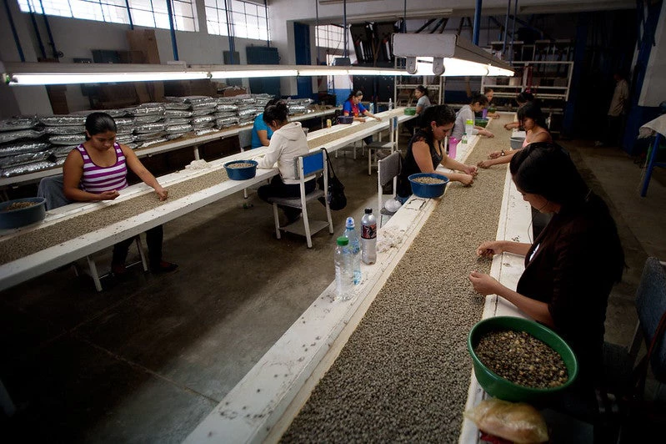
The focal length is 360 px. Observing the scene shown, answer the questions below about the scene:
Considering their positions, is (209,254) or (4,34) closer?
(209,254)

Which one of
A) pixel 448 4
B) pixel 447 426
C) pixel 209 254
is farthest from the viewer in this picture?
pixel 448 4

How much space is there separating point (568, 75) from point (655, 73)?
176 centimetres

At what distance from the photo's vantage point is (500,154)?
146 inches

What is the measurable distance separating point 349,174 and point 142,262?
4064mm

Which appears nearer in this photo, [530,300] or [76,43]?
[530,300]

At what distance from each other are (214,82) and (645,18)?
9.19 metres

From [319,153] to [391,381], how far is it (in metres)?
2.97

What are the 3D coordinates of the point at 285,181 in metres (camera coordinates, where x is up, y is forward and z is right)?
(0.42, 3.73, -0.49)

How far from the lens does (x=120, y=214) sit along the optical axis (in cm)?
252

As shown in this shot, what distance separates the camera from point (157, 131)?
5.28 meters

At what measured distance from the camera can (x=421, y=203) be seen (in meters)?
2.46

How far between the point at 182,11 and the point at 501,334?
10486 millimetres

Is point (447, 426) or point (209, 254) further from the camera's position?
point (209, 254)

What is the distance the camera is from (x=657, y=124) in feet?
15.2

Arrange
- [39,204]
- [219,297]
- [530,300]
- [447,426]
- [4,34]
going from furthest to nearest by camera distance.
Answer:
[4,34] > [219,297] > [39,204] > [530,300] > [447,426]

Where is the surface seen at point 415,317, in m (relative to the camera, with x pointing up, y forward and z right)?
(-0.35, 1.35, 0.31)

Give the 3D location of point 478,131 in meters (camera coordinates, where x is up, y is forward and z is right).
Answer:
(1.29, 5.16, 2.08)

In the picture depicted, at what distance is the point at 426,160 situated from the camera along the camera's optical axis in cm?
288

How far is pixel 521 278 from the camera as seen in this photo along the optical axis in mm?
1416

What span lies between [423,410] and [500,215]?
1.61 m

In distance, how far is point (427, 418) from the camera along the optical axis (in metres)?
0.97

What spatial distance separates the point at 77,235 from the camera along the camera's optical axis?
7.18 feet
